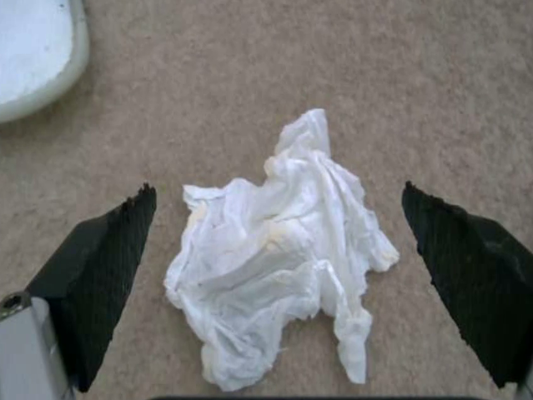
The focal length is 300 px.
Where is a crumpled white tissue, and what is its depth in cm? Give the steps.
Location: (275, 255)
Opposite edges: (188, 324), (379, 224)
Span in the image = √((379 - 188)² + (324 - 224)²) = 216 px
Actual span ≈ 11.2 cm
Depth = focal length × actual span / span in the image = 300 × 11.2 / 216 = 15.6 cm
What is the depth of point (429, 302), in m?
0.168
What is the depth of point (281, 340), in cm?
15.7
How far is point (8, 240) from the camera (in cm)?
16.4
